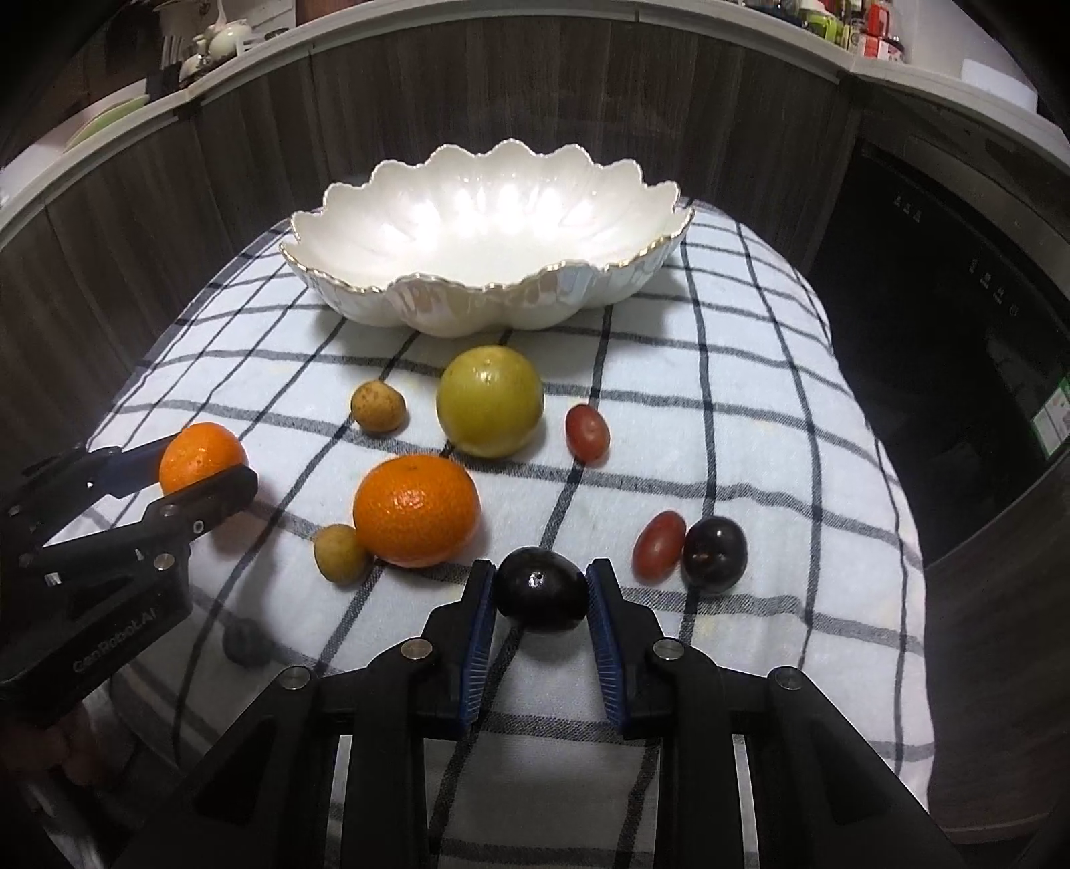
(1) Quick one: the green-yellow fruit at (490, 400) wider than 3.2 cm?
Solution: Yes.
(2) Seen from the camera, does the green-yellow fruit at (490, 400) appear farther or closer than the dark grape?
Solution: Farther.
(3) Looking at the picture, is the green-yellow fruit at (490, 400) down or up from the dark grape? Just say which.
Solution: Up.
